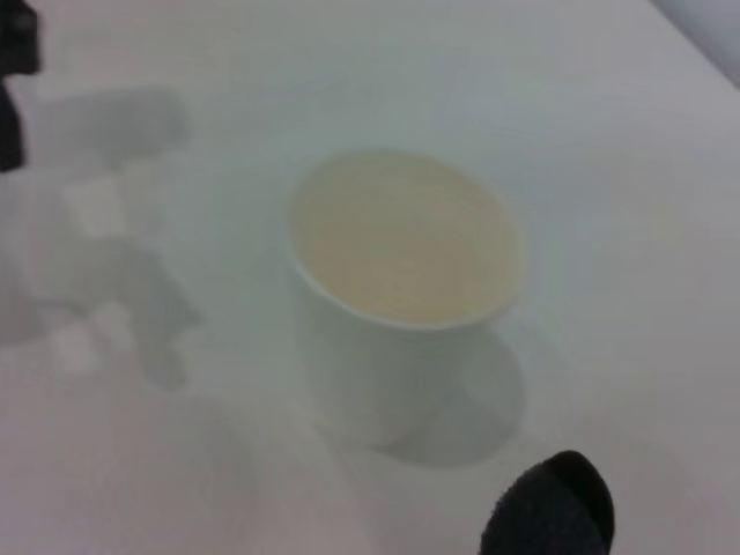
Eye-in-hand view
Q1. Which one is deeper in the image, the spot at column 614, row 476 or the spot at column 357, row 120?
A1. The spot at column 357, row 120.

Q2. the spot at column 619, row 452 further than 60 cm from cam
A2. Nope.

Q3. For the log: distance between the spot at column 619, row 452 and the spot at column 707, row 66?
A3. 32.3 cm.

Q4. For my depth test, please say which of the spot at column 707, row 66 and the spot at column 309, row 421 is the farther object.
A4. The spot at column 707, row 66.

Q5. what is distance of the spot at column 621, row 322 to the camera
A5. 31.5 cm.

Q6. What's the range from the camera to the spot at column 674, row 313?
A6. 32.3 cm.

